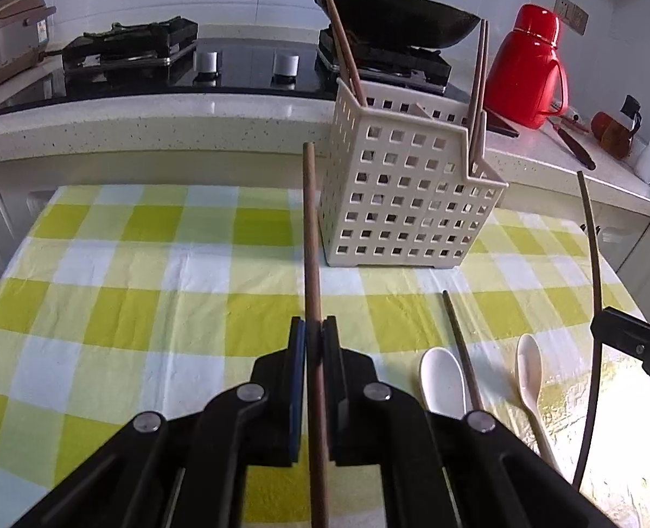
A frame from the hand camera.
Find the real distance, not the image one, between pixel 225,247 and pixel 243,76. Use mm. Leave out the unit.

238

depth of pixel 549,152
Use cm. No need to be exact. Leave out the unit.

42

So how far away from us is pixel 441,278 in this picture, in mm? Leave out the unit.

315

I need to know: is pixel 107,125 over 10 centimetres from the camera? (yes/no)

yes

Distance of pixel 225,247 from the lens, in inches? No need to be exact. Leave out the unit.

12

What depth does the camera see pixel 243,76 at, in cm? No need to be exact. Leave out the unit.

37

